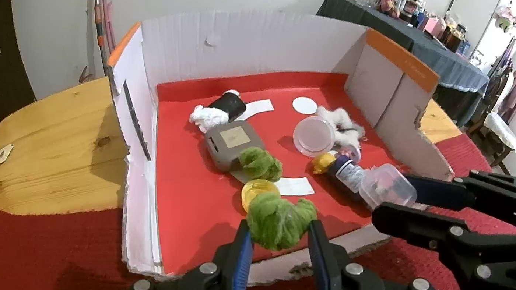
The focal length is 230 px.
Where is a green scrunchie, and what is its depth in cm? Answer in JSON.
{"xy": [280, 221], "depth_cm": 10.7}
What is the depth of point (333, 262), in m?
0.083
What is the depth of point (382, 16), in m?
0.819
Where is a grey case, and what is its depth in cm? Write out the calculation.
Position in the image: (230, 144)
Edge pixels: (210, 155), (256, 132)
Apparent size = sqrt((256 - 210)^2 + (155 - 132)^2) = 51 px
Real size: about 4.7 cm
Distance from the camera = focal length * real size / apparent size = 230 * 4.7 / 51 = 21.2 cm
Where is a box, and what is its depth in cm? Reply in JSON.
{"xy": [244, 50], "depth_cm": 23.1}
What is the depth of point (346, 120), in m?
0.254
